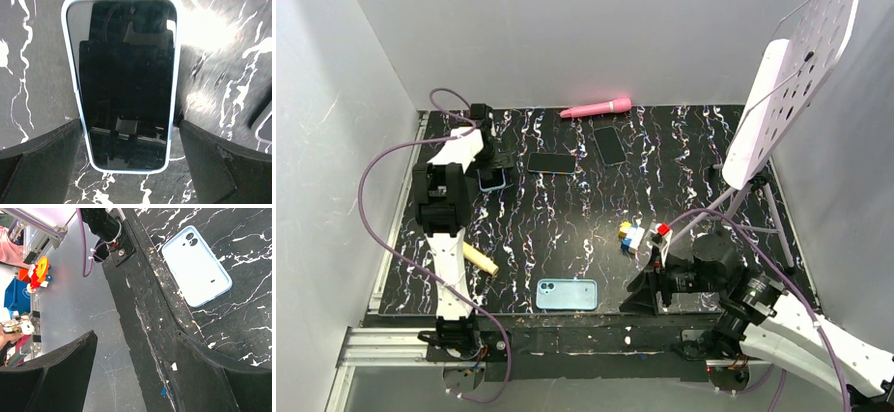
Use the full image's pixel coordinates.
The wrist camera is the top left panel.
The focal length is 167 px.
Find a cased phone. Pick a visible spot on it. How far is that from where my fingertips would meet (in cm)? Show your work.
Where the fingertips would meet: at (130, 123), depth ≈ 14.9 cm
Cased phone: at (127, 85), depth ≈ 13.0 cm
Ahead = object depth - fingertip depth = 13.0 - 14.9 = -1.9 cm
Right of the fingertips ≈ -0.2 cm
Down from the fingertips ≈ -3.2 cm
Total distance = sqrt(ahead^2 + right^2 + down^2) = sqrt((-1.9)^2 + (-0.2)^2 + (-3.2)^2) = 3.7 cm
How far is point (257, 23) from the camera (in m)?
0.110
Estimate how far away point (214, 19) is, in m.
0.110
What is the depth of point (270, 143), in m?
0.145
